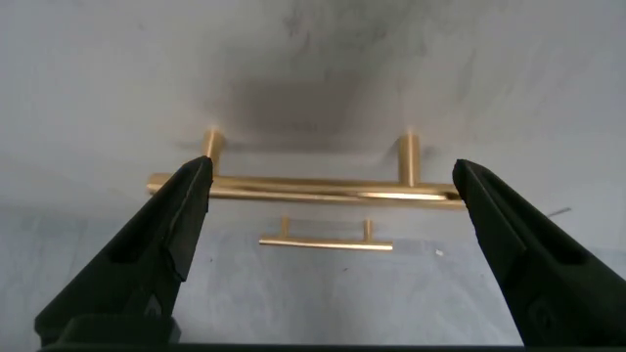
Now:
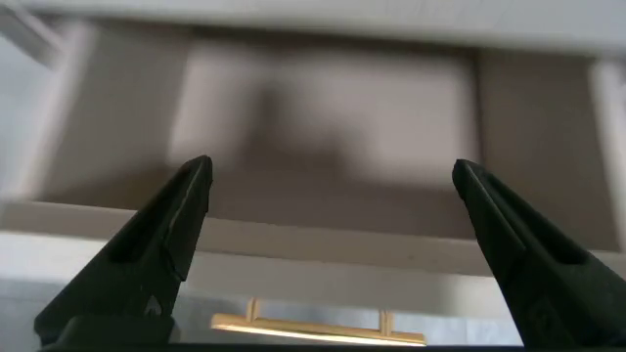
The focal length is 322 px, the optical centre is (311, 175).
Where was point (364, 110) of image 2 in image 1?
hidden
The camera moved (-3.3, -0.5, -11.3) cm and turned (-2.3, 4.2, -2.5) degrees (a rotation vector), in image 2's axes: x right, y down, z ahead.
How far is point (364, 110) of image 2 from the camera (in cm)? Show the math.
In image 1: hidden, so can't triangulate
Estimated depth ~ 33.7 cm
